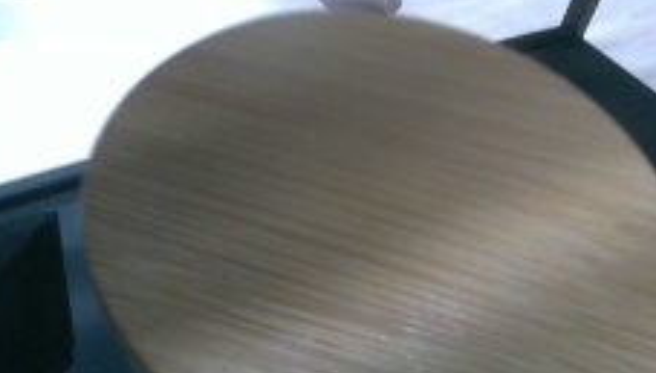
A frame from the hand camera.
the round bamboo lid located at (385, 241) distance to camera:
7 cm
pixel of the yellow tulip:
Not in this picture
the surface at (564, 276) depth estimate:
7 cm
